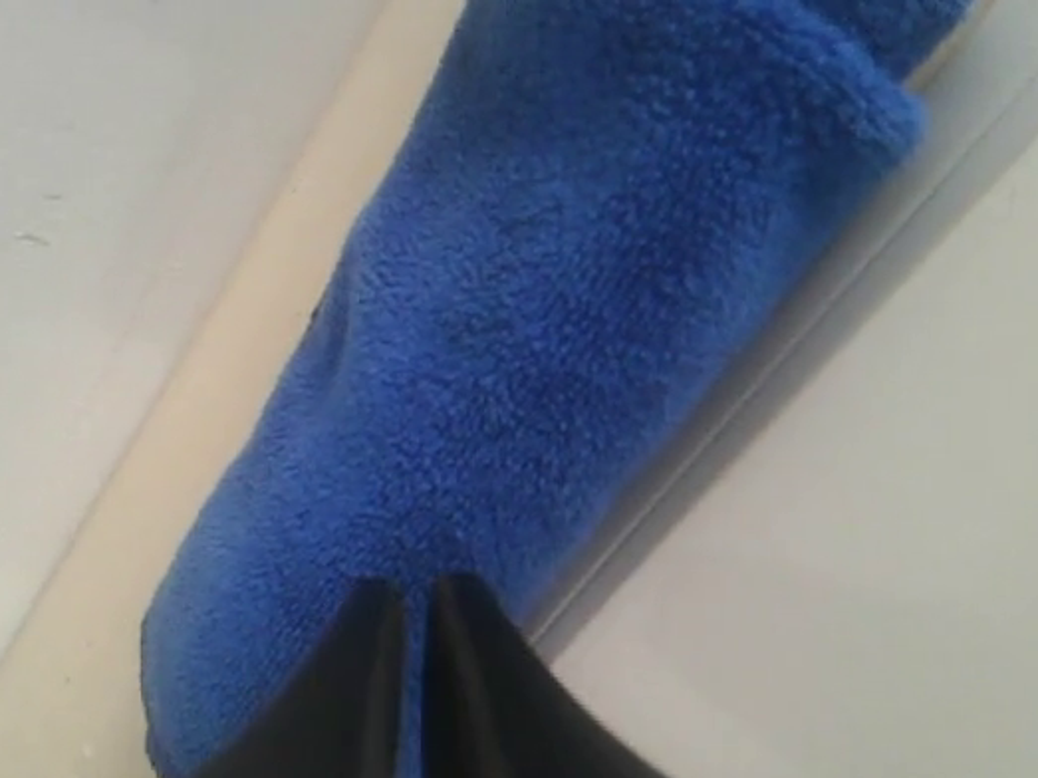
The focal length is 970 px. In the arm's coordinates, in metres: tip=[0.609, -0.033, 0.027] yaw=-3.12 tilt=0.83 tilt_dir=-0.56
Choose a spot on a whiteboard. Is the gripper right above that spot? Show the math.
Whiteboard: pixel (858, 677)
Going straight down, the gripper lands at: (617, 649)
Offset right in the picture ≈ 0.036 m
Offset up in the picture ≈ 0.000 m
Picture right, in the arm's axes = (cos(yaw), sin(yaw)) = (cos(-3.12), sin(-3.12)) = (-1.000, -0.022)
Picture up, in the arm's axes = (-sin(yaw), cos(yaw)) = (0.022, -1.000)
Move = offset right × picture right + offset up × picture up = 0.036 × (-1.000, -0.022) + 0.000 × (0.022, -1.000) = (-0.036, -0.001) m
New position = tip + move = (0.609, -0.033) + (-0.036, -0.001) = (0.573, -0.034) m
Length of the move = √((-0.036)² + (-0.001)²) = 0.036 m
Lined up (within 0.02 m)? 0.036 ≥ 0.02, so no
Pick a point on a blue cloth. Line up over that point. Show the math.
Blue cloth: pixel (580, 338)
Going straight down, the gripper lands at: (617, 649)
Offset right in the picture ≈ 0.016 m (measured in the arm's xy plane; from this camera angle, the point appears left of the landing spot)
Offset up in the picture ≈ 0.044 m
Picture right, in the arm's axes = (cos(yaw), sin(yaw)) = (cos(-3.12), sin(-3.12)) = (-1.000, -0.022)
Picture up, in the arm's axes = (-sin(yaw), cos(yaw)) = (0.022, -1.000)
Move = offset right × picture right + offset up × picture up = 0.016 × (-1.000, -0.022) + 0.044 × (0.022, -1.000) = (-0.015, -0.044) m
New position = tip + move = (0.609, -0.033) + (-0.015, -0.044) = (0.594, -0.077) m
Length of the move = √((-0.015)² + (-0.044)²) = 0.046 m
Already lined up (within 0.02 m)? 0.046 ≥ 0.02, so no
